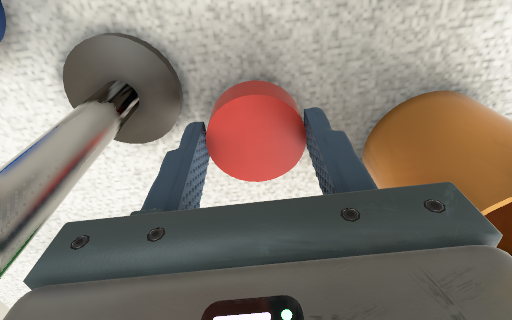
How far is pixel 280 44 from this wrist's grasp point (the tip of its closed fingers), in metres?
0.05

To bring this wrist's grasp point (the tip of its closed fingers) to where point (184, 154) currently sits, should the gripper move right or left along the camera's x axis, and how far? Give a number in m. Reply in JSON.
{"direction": "left", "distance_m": 0.033}

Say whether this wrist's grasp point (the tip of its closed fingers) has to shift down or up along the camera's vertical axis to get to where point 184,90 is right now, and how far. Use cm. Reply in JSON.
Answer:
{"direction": "up", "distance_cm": 2.8}

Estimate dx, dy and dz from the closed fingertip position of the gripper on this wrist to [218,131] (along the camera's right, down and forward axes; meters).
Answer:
(-0.020, 0.002, -0.011)

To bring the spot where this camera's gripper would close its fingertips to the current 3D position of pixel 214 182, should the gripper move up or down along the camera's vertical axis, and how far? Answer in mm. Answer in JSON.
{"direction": "down", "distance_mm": 36}

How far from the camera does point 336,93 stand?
7.24 inches

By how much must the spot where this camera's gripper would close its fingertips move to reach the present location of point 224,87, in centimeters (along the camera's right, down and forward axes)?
(-2.0, -2.9, 1.7)

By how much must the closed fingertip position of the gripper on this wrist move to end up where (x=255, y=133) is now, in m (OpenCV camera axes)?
(0.000, 0.003, -0.010)

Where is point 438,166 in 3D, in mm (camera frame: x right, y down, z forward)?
(92, 3, 140)

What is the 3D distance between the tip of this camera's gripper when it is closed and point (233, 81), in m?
0.04

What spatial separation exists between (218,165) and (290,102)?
0.180 feet

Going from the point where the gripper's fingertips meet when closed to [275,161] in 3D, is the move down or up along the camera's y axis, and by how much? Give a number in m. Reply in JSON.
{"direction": "down", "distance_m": 0.018}

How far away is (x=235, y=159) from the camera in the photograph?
162 millimetres

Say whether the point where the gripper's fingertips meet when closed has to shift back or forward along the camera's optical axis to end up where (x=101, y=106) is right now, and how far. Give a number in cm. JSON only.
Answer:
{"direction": "back", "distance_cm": 2.6}

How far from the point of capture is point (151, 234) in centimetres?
7.3

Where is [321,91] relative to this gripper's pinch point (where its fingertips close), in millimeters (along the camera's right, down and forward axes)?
(43, -27, 20)

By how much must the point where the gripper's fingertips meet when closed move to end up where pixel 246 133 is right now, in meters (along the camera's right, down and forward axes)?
(-0.005, 0.003, -0.010)

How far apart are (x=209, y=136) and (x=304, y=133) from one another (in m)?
0.05

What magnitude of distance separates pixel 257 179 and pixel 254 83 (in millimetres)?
57

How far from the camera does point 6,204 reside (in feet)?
0.27
